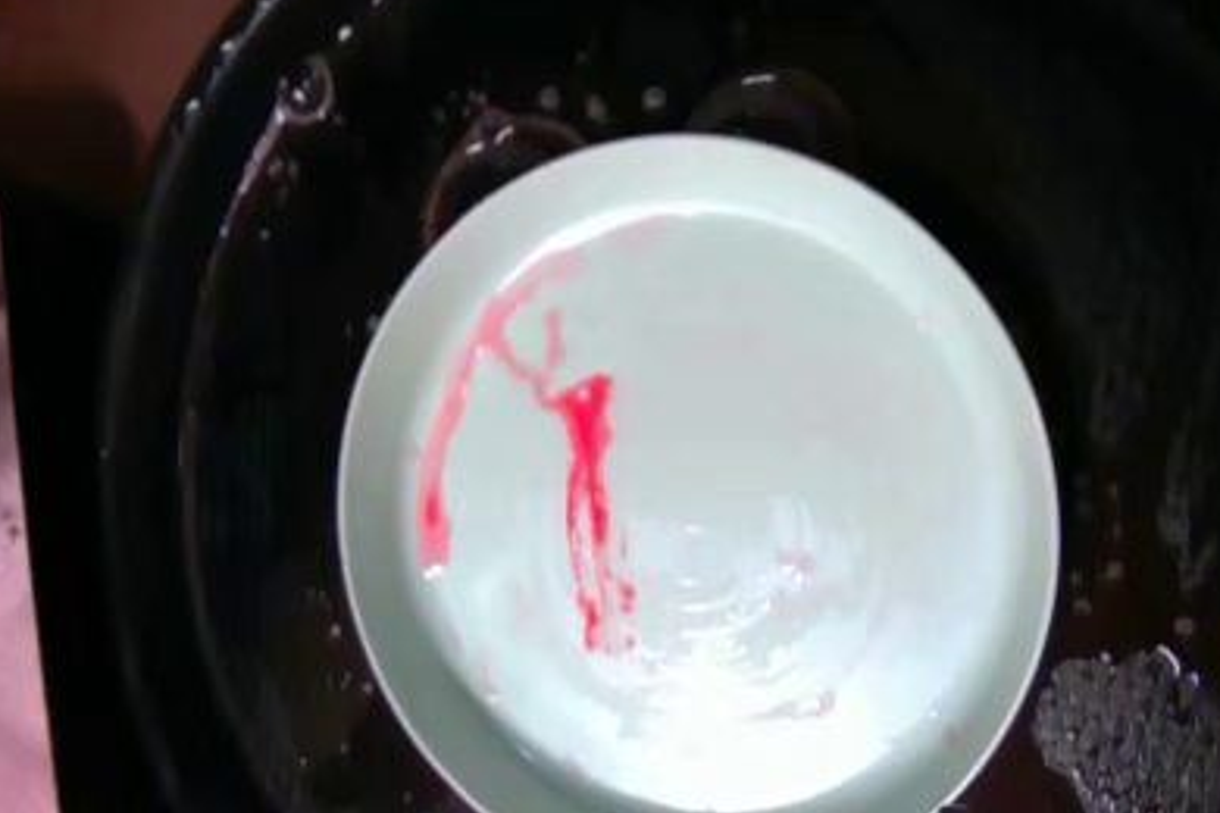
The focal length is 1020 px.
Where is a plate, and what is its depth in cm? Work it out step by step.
Location: (699, 495)
Opposite edges: (430, 250), (963, 783)
Size in the image = √((963 − 430)² + (783 − 250)²) = 754 px
Physical size ≈ 18.4 cm
Depth = focal length × physical size ÷ size in the image = 1020 × 18.4 ÷ 754 = 24.9 cm
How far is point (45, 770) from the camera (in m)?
0.33
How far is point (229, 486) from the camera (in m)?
0.30
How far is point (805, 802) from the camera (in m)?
0.26
